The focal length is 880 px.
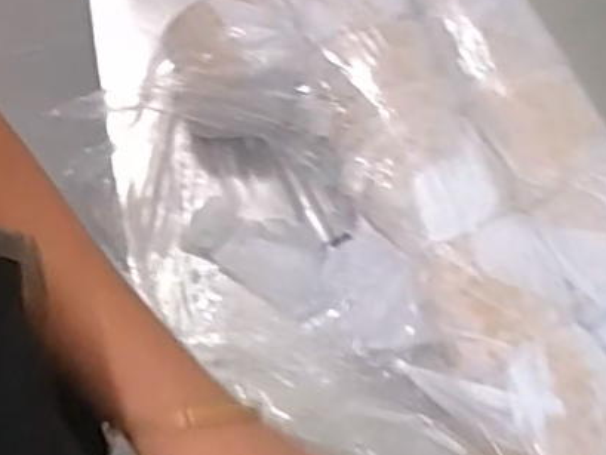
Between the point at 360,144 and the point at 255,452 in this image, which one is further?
the point at 360,144

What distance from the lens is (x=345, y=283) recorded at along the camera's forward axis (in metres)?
0.532

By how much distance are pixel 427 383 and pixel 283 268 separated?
12.2 cm

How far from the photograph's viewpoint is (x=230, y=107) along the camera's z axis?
517mm

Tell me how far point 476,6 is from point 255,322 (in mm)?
252

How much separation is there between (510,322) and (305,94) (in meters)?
0.182

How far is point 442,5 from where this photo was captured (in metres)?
0.574

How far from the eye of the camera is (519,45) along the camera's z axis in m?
0.561

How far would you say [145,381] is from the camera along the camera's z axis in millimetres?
375

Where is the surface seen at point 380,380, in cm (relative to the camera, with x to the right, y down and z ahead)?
(4.4, 8.6, 50.9)

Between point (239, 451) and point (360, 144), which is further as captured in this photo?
point (360, 144)

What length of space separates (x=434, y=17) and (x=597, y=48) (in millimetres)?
261

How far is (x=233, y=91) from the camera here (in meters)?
0.526

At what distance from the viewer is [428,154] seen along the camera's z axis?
0.533 metres

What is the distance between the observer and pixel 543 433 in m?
0.484

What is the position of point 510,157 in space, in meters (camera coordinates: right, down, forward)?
(0.128, -0.044, 0.543)

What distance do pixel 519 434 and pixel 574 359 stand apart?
53 millimetres

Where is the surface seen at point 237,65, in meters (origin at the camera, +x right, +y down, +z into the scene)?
(-0.041, -0.101, 0.541)

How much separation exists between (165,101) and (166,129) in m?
0.088

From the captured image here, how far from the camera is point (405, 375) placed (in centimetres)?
50.7
